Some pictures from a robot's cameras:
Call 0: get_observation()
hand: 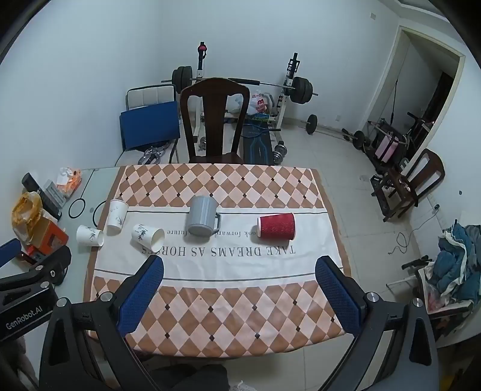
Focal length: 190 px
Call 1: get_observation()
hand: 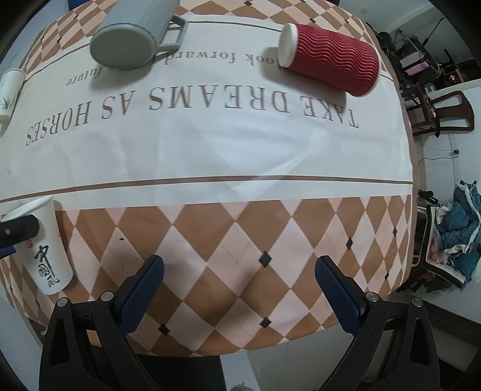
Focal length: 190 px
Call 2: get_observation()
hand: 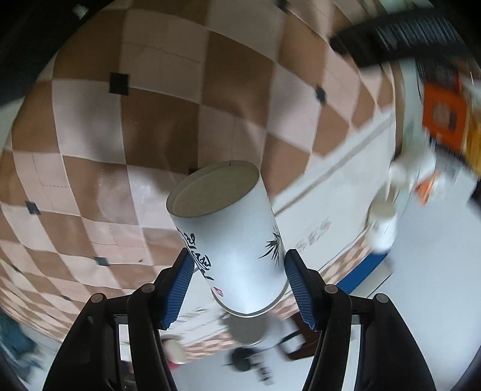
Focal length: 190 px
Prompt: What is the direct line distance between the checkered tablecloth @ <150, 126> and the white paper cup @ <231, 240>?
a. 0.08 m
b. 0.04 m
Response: a. 0.08 m

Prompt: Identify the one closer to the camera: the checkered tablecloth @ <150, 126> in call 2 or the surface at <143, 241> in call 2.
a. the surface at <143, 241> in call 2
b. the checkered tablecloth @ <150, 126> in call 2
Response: b. the checkered tablecloth @ <150, 126> in call 2

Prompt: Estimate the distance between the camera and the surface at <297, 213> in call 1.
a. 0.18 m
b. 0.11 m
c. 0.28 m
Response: a. 0.18 m

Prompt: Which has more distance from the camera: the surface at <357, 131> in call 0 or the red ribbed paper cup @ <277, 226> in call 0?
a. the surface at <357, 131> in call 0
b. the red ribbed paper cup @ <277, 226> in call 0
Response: a. the surface at <357, 131> in call 0

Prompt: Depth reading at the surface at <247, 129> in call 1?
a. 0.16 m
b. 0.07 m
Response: a. 0.16 m

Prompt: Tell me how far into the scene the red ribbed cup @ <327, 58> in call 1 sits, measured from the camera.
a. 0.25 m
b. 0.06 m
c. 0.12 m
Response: c. 0.12 m

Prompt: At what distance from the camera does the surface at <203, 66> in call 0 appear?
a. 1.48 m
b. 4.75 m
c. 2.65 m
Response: a. 1.48 m

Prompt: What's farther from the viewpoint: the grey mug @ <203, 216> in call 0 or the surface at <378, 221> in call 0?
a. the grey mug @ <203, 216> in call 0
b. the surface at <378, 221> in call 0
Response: b. the surface at <378, 221> in call 0

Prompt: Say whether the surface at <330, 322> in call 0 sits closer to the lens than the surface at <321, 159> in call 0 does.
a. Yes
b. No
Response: a. Yes

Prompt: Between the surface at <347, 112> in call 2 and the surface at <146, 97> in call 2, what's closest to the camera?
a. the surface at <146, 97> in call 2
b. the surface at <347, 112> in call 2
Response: a. the surface at <146, 97> in call 2

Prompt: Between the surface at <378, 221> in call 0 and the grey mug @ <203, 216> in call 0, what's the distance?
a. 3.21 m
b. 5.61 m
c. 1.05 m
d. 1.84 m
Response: d. 1.84 m

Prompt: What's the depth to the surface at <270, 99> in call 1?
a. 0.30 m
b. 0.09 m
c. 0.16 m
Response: c. 0.16 m

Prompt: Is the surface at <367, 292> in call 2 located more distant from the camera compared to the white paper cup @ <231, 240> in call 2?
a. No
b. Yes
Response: b. Yes

